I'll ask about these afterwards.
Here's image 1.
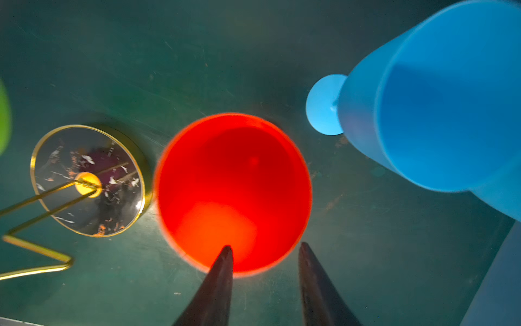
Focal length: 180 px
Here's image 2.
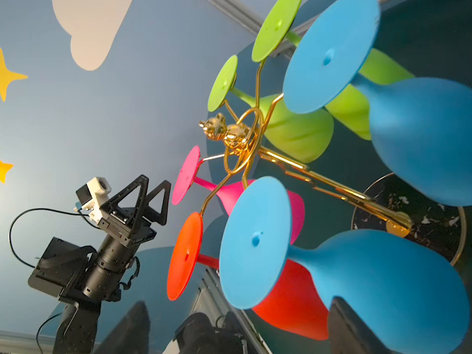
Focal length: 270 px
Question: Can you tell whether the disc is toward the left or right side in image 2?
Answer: right

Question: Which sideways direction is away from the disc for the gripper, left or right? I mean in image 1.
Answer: right

